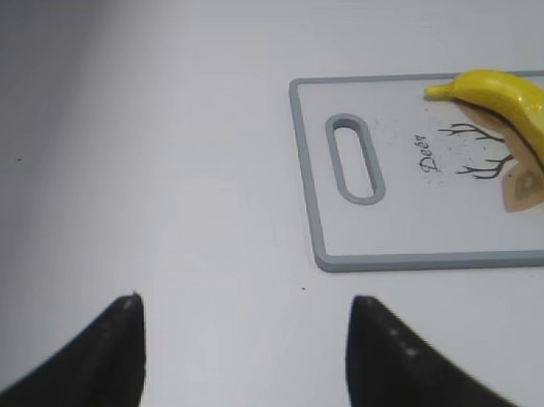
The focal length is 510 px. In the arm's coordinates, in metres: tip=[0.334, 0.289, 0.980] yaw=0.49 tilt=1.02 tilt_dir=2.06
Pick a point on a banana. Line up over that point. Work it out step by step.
Banana: at (536, 115)
Spot straight below the gripper: below the picture
Offset right in the picture ~ 0.257 m
Offset up in the picture ~ 0.287 m
Picture right, in the arm's axes = (cos(yaw), sin(yaw)) = (cos(0.49), sin(0.49)) = (0.882, 0.471)
Picture up, in the arm's axes = (-sin(yaw), cos(yaw)) = (-0.471, 0.882)
Move = offset right * picture right + offset up * picture up = 0.257 * (0.882, 0.471) + 0.287 * (-0.471, 0.882) = (0.091, 0.374) m
Goal = tip + move = (0.334, 0.289) + (0.091, 0.374) = (0.425, 0.663) m
Length of the move = sqrt(0.091**2 + 0.374**2) = 0.385 m
Lined up already (within 0.02 m)? 0.385 >= 0.02, so no
